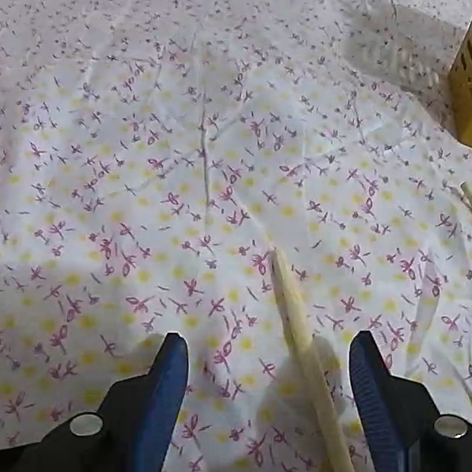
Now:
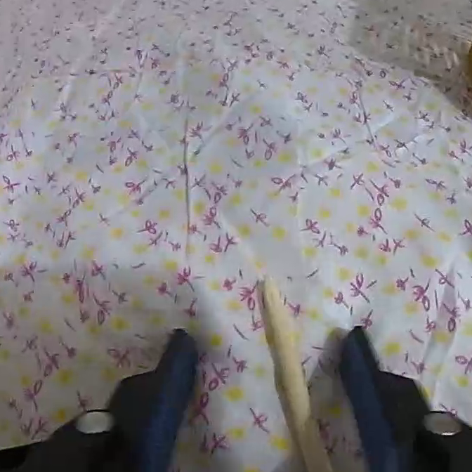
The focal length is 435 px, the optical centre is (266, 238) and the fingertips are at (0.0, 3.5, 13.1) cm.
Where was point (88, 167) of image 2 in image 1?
[113, 143]
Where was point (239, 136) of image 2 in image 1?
[252, 129]
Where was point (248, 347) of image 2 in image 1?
[258, 307]
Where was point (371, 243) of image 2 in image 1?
[364, 224]
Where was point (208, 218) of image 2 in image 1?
[225, 195]
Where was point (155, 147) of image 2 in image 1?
[175, 131]
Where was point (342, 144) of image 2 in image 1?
[339, 143]
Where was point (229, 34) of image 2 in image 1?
[240, 38]
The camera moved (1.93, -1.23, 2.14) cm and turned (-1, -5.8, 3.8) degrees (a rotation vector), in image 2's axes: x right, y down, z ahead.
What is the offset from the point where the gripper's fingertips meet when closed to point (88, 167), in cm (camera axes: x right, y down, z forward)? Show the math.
Same point in image 1: (113, 143)
Lens distortion: noticeable, but triangulation still works here
Without the rotation = (113, 143) rotated by (1, 5.8, -3.8) degrees = (154, 147)
Shift in x = 154 - 88 = 66 px
Pixels from centre = 154 - 266 = -112 px
Depth = (focal length * move right - pixels from centre * move ahead) / shift = (435 * 1.93 - (-112) * 2.14) / 66 = (839.55 - (-239.68)) / 66 = 1079.23 / 66 = 16.4 cm
Right of the camera ~ -7.2 cm
Down from the camera ~ -2.9 cm
From the fingertips = (right, down, depth) - fingertips = (-7.2, -2.9, 16.4) - (0.0, 3.5, 13.1) = (-7.2, -6.4, 3.3) cm
Between the fingers? no
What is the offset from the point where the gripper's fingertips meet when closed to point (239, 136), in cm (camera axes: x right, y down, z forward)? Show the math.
Same point in image 1: (252, 129)
Lens distortion: small
Without the rotation = (252, 129) rotated by (1, 5.8, -3.8) degrees = (289, 120)
Shift in x = 289 - 239 = 50 px
Pixels from centre = 289 - 266 = 23 px
Depth = (focal length * move right - pixels from centre * move ahead) / shift = (435 * 1.93 - 23 * 2.14) / 50 = (839.55 - 49.22) / 50 = 790.33 / 50 = 15.8 cm
Right of the camera = (x - centre x) * depth / focal length = (239 - 266) * 15.8 / 435 = -1.0 cm
Down from the camera = (y - centre y) * depth / focal length = (136 - 238) * 15.8 / 435 = -3.7 cm
From the fingertips = (right, down, depth) - fingertips = (-1.0, -3.7, 15.8) - (0.0, 3.5, 13.1) = (-1.0, -7.2, 2.7) cm
Between the fingers? no
